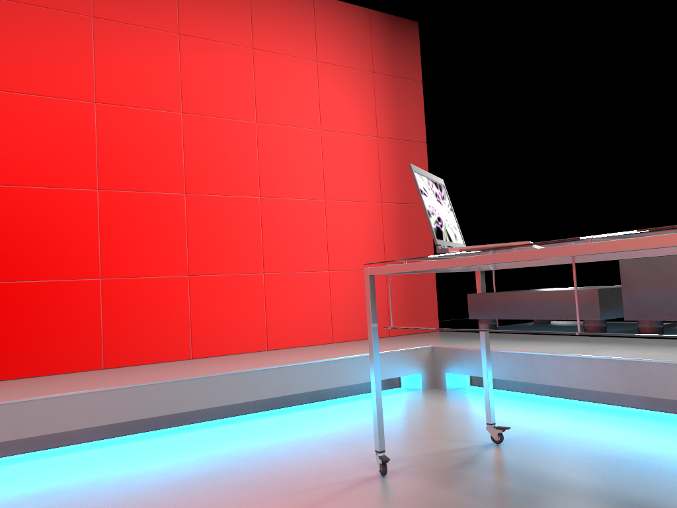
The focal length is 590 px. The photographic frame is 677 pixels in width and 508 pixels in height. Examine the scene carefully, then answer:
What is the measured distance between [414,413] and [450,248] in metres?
1.36

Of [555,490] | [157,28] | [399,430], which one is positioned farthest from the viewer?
[157,28]

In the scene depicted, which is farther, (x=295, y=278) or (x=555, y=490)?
(x=295, y=278)

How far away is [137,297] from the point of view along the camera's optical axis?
11.0 ft

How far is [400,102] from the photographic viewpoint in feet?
15.0

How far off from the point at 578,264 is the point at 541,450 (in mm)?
1772

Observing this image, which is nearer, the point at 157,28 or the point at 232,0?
the point at 157,28

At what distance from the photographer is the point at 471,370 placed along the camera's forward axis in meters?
3.23

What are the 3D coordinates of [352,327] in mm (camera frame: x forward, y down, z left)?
(4151, 517, -96)

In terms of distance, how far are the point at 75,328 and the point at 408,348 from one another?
6.07ft

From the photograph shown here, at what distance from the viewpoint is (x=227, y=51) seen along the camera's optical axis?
3802mm

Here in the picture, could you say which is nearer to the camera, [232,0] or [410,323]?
[232,0]

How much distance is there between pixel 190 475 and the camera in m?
2.02

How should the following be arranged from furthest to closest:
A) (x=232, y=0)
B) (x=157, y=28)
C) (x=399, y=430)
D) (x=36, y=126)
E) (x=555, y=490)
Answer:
(x=232, y=0)
(x=157, y=28)
(x=36, y=126)
(x=399, y=430)
(x=555, y=490)

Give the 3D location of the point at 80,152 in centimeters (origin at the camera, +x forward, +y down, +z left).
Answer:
(326, -56, 143)

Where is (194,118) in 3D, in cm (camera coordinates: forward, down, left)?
(364, -84, 89)

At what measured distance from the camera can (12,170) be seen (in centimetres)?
307

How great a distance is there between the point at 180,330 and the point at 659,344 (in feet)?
8.53

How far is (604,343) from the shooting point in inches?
122

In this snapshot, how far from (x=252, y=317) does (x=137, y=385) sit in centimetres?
125

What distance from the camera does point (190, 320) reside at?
3.52m

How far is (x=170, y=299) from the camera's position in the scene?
3.46 meters

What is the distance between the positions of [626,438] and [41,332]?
9.16 ft
